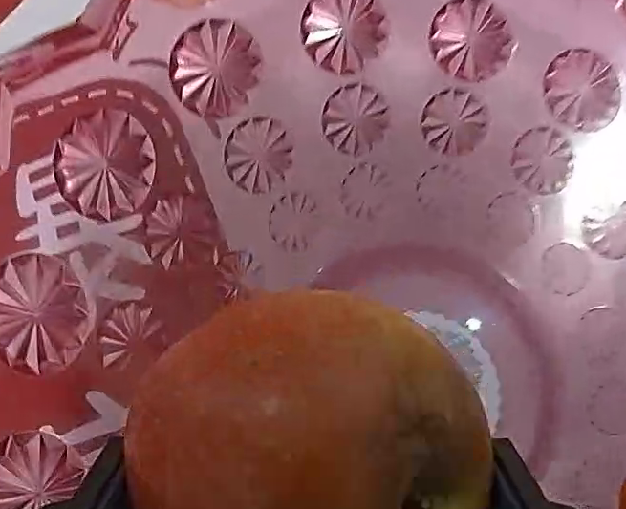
camera to the spot at 409,191 longer than camera to the spot at 199,184? Answer: Yes.
Depth reading at the spot at 589,2 (inches)? Just the number. Answer: 6.7
How long would a straight line from the spot at 419,37 to the spot at 531,215 be (inches)? Just the number. Answer: 2.8
Any idea how far the spot at 199,184 is from the spot at 589,2 (inches)? Just the number. Answer: 5.6
distance from camera to the spot at 397,207 (inches)? Just the number. Answer: 7.5
